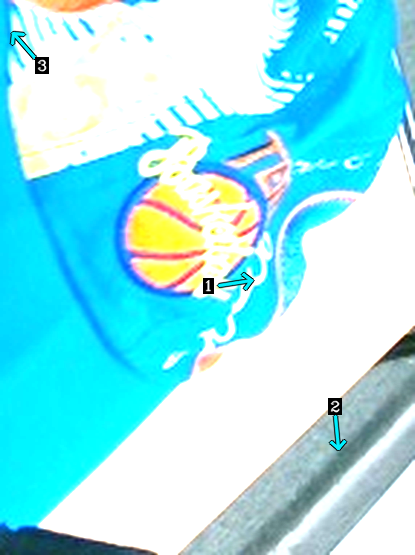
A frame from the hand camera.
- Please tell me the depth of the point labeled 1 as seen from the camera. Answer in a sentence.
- The depth is 169 millimeters.
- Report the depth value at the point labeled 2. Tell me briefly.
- Maybe 1601 millimeters.
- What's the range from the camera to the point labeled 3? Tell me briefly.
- Estimated at 140 millimeters.
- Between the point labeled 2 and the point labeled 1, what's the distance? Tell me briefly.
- 1518 millimeters
